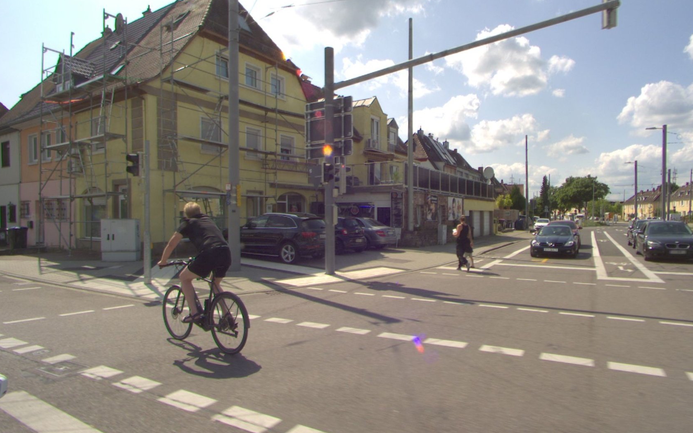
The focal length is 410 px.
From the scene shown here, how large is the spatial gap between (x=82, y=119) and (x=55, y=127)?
2787mm

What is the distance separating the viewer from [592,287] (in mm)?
9392

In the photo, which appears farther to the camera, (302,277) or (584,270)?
(584,270)

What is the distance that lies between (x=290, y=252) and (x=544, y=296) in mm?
8105

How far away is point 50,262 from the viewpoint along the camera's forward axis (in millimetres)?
14180

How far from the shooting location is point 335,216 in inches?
461

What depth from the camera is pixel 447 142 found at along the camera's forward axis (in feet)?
189

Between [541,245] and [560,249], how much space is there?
78 cm

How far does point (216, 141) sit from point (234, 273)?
14.5m

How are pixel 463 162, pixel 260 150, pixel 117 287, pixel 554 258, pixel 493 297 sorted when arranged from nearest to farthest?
pixel 493 297 → pixel 117 287 → pixel 554 258 → pixel 260 150 → pixel 463 162

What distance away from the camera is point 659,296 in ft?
26.4

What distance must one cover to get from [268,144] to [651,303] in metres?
16.9

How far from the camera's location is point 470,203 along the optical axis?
30.5 m

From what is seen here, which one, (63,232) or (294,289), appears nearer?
(294,289)

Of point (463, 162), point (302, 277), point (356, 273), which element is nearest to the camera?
point (302, 277)

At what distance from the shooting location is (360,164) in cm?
2679

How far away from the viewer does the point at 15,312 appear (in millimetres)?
7283

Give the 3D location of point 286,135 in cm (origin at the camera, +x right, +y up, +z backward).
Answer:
(-309, 410, -2144)

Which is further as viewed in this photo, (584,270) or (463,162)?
(463,162)

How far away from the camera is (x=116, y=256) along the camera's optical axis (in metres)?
14.4

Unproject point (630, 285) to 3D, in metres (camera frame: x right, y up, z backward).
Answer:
(7.02, -1.63, -9.65)

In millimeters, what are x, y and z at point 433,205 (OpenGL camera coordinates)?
(5228, 631, -24030)

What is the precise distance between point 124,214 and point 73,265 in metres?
4.10
